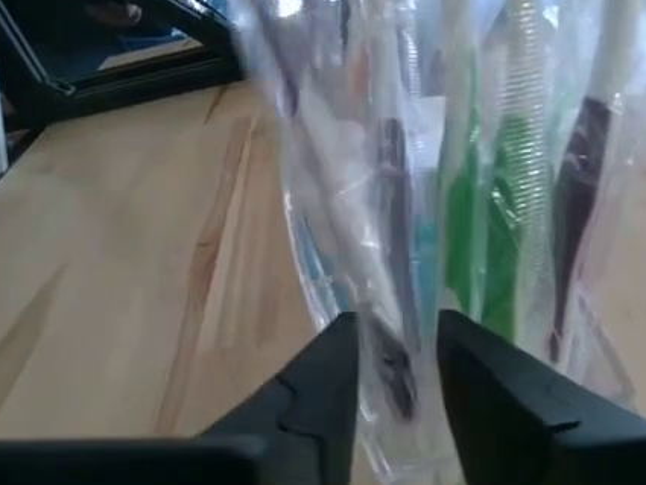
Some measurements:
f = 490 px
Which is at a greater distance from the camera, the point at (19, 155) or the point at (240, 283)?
point at (19, 155)
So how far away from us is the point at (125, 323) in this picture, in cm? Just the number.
21.6
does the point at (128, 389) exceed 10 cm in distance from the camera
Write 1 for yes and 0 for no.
1
